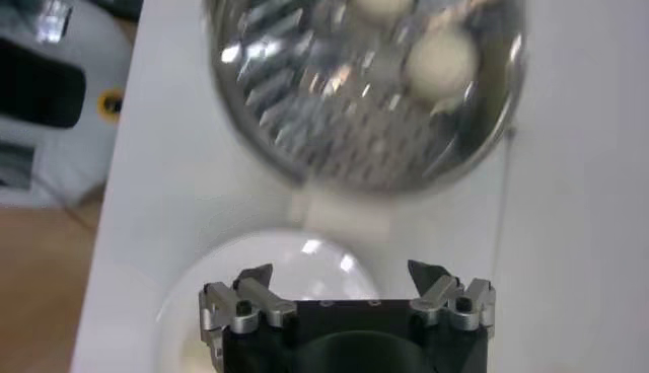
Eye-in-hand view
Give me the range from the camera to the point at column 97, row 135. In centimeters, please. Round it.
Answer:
88 centimeters
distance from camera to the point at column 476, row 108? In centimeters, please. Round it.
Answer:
35 centimeters
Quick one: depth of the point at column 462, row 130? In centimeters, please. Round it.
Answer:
35 centimeters
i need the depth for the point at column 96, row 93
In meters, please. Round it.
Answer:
0.87 meters
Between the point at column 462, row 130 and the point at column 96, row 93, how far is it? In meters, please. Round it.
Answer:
0.93 meters
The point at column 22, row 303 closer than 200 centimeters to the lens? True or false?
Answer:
True
